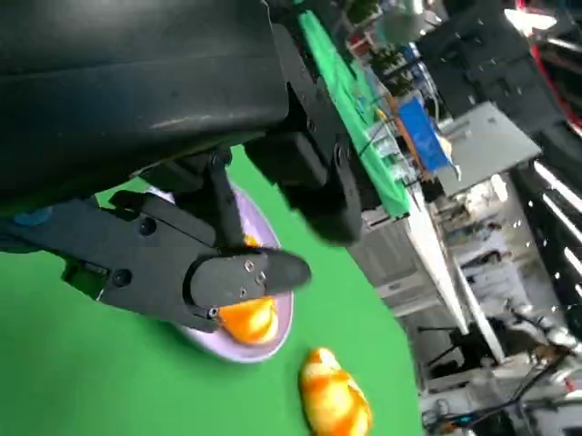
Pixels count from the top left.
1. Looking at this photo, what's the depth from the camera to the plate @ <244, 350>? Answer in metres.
approximately 0.304m
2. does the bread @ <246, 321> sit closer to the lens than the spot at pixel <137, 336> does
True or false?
false
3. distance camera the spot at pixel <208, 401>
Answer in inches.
approximately 11.0in
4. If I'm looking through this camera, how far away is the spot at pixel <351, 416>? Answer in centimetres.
approximately 36.5cm
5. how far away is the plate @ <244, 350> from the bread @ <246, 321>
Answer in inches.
approximately 1.0in
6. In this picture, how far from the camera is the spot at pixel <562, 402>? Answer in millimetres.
approximately 2111mm
